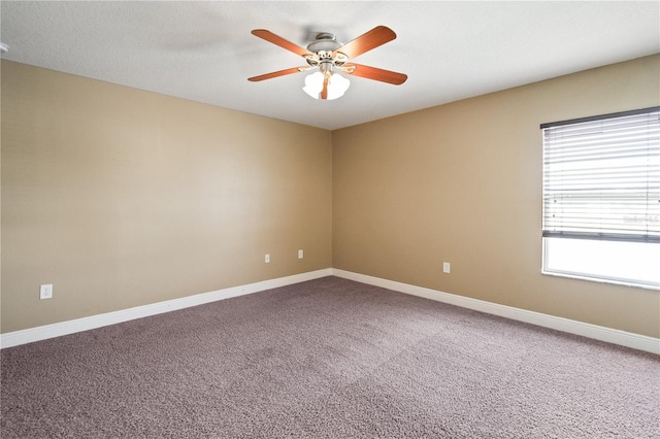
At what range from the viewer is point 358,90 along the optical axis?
3.33m

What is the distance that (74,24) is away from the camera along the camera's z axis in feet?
6.92

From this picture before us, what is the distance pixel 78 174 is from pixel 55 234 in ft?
1.89

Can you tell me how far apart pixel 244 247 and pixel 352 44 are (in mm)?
2995

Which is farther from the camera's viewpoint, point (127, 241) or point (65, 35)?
point (127, 241)

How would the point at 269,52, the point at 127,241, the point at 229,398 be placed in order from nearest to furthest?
the point at 229,398 < the point at 269,52 < the point at 127,241

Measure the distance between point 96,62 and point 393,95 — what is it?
2.74 meters

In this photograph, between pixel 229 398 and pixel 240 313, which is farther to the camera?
pixel 240 313

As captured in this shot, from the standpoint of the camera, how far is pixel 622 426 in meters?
1.75

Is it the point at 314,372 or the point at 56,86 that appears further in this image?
the point at 56,86

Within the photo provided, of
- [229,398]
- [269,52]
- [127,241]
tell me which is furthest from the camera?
[127,241]

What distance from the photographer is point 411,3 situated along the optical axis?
1.89m

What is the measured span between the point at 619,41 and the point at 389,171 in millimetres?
2553

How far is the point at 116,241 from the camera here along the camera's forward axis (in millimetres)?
3230

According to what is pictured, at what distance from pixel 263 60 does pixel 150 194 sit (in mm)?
1886

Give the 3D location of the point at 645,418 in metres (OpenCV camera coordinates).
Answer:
(1.76, 1.12, 1.81)

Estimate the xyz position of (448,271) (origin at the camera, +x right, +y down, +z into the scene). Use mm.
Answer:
(1412, 623, 3879)

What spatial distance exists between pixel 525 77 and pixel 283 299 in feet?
11.4

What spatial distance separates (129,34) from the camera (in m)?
2.24

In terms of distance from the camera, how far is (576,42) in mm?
2348

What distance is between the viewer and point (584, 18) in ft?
6.68

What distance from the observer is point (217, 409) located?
1883mm

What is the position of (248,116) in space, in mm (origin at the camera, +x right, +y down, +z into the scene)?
(-1065, -1333, 4215)
